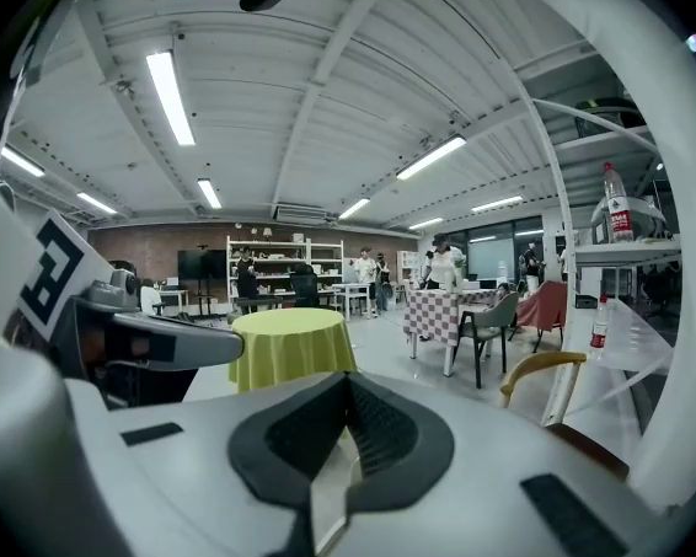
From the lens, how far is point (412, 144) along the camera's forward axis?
233.5cm

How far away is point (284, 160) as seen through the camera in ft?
7.89

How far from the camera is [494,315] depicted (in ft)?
3.83

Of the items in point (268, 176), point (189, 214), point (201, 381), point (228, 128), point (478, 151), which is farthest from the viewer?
point (189, 214)

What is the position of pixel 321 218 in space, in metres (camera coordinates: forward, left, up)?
(4.714, 0.690, 1.578)

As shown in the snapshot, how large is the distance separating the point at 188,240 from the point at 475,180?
21.852 ft

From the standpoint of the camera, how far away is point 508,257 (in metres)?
3.95

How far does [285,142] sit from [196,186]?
225.5 cm

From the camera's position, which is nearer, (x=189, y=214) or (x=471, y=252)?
(x=189, y=214)

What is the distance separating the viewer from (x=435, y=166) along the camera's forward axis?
2.84m

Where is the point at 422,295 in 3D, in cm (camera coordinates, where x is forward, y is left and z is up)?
(176.5, -74.0, -16.9)

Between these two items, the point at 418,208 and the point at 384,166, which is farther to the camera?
the point at 418,208

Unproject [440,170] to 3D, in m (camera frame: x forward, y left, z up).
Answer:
(2.941, -1.697, 2.000)

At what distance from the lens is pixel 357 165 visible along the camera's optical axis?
115.15 inches

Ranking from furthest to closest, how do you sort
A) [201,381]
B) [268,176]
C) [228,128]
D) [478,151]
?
[268,176] > [478,151] > [228,128] > [201,381]

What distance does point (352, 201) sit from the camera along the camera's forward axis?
4.38 m

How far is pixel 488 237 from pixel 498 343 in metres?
3.69

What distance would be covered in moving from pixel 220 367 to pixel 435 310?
91.49 inches

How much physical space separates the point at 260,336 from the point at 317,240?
4582 millimetres

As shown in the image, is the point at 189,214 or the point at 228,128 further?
the point at 189,214

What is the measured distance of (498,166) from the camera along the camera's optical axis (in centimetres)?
251.5

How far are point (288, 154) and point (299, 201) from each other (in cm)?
203.9

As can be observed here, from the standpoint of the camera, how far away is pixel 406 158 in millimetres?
2685
